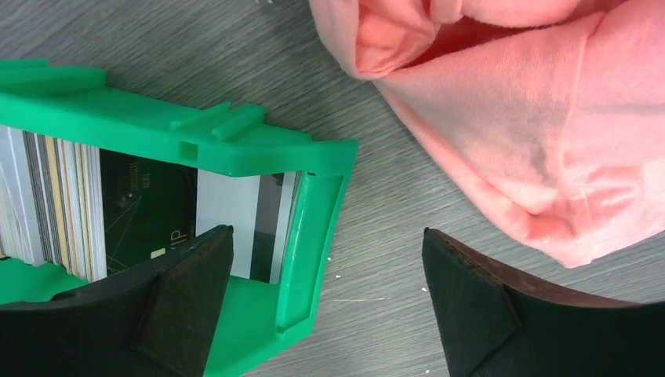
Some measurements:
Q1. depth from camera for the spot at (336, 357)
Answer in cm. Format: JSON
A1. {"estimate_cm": 24.9}

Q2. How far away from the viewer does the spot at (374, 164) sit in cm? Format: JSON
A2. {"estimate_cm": 18.9}

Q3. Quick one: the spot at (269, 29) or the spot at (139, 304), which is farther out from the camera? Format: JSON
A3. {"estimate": "spot at (269, 29)"}

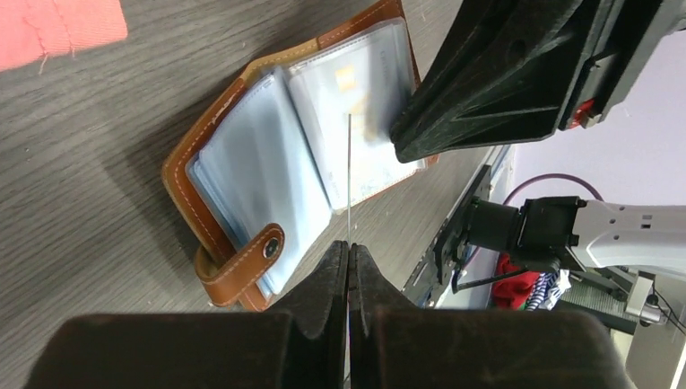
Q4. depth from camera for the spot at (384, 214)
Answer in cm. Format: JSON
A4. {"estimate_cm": 31.8}

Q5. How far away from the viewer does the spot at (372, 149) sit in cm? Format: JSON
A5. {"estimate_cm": 20.8}

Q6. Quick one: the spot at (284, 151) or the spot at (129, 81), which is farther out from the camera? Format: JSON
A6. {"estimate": "spot at (284, 151)"}

